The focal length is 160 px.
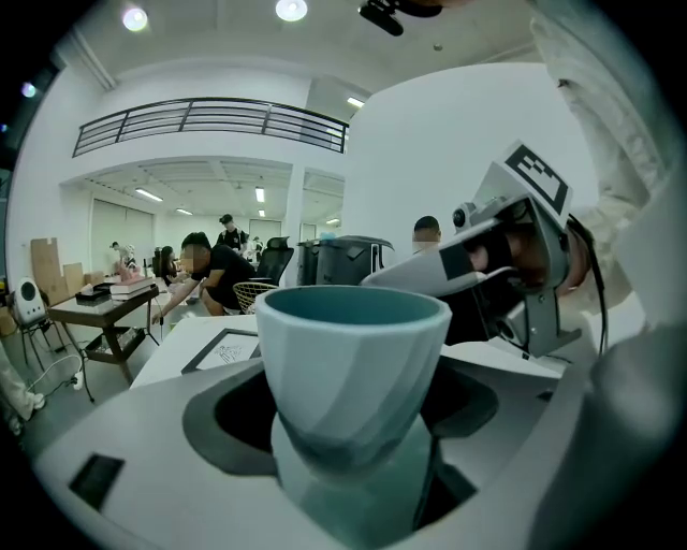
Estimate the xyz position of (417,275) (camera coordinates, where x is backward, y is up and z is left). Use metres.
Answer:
(-0.101, 0.001, -0.048)

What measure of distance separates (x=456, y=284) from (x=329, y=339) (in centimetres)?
8.2

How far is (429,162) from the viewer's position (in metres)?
1.25

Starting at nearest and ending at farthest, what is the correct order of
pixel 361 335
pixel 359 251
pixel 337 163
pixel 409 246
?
pixel 361 335
pixel 359 251
pixel 409 246
pixel 337 163

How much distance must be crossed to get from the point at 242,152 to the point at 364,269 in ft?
8.61

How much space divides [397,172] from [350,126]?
2041 millimetres

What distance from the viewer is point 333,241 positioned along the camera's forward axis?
1239 millimetres

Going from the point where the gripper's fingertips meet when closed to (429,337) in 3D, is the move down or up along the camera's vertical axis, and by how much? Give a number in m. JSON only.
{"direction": "up", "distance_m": 0.021}

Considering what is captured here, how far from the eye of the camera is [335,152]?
2.48 meters

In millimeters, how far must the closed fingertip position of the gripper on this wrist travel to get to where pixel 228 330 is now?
333

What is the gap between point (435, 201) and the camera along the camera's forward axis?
1.26 metres

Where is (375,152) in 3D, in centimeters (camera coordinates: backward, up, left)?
(-193.6, 175.5, -43.1)

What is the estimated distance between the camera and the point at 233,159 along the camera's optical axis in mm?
1939

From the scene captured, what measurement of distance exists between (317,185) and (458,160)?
2941 mm

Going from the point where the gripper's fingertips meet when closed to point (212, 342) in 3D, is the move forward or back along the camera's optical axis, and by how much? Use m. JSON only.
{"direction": "forward", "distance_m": 0.144}

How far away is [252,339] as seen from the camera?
0.29 meters

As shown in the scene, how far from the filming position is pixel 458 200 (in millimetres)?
1069

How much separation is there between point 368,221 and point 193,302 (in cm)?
317.9

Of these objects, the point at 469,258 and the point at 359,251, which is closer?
the point at 469,258

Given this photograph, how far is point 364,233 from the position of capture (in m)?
2.21

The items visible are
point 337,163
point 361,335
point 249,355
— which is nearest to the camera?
point 361,335

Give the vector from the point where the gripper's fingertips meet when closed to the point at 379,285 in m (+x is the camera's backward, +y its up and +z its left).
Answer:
(-0.006, 0.047, -0.017)

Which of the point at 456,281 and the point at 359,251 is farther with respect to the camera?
the point at 359,251

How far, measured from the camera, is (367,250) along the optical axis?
1281 mm

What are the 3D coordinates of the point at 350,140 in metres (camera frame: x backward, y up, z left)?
(-2.512, 2.555, -0.112)

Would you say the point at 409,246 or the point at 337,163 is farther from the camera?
the point at 337,163

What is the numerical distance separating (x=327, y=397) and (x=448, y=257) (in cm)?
10.8
